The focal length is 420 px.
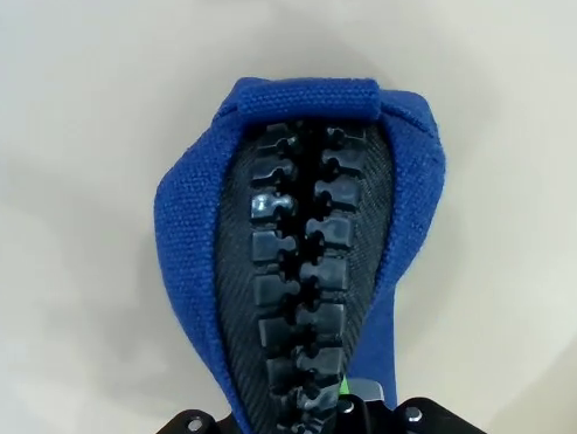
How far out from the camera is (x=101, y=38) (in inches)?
5.67

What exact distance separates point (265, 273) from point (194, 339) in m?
0.02

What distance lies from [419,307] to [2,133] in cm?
20.8

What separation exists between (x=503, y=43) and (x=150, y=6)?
0.14 metres

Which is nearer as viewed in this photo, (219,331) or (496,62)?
(219,331)

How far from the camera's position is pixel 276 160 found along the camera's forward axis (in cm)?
8.1

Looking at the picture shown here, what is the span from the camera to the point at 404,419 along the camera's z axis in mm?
100

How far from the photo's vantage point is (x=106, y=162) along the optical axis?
0.16m

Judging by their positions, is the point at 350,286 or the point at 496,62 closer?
the point at 350,286

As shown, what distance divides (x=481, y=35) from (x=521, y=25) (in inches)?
0.77

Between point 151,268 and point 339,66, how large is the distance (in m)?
0.12

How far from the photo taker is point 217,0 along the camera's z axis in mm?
140

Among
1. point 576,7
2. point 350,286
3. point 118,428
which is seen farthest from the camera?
point 118,428

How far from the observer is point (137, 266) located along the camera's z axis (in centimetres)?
18.1

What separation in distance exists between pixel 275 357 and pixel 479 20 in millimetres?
144

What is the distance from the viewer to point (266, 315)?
75 mm

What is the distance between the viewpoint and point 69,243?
6.96 inches

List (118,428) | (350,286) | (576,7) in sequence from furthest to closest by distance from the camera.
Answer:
(118,428) → (576,7) → (350,286)

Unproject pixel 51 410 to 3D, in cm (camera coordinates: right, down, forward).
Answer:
(-15.2, 12.0, 22.1)

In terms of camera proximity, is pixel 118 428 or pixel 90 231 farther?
pixel 118 428

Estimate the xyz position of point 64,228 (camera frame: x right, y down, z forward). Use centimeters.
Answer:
(-10.1, 0.4, 17.4)

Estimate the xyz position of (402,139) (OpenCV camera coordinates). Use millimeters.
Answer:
(24, -17, 88)

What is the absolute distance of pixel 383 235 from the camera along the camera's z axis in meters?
0.08
